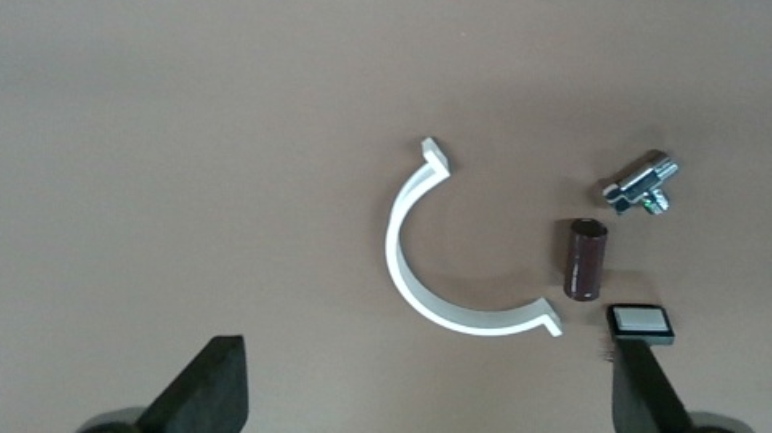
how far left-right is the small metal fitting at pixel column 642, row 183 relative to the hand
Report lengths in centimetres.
14 cm right, approximately.

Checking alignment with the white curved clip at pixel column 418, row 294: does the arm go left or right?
Confirmed: left.

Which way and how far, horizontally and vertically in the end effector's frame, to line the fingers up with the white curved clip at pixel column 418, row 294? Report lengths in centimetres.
It's 3 cm left and 9 cm down.

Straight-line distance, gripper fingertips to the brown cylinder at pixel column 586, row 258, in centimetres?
Estimated at 34 cm.

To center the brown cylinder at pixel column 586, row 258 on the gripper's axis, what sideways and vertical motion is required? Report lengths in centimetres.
It's 10 cm right and 6 cm down in the gripper's frame.

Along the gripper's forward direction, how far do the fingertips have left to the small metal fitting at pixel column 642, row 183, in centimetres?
31 cm more.

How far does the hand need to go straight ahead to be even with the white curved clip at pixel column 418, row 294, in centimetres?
33 cm.

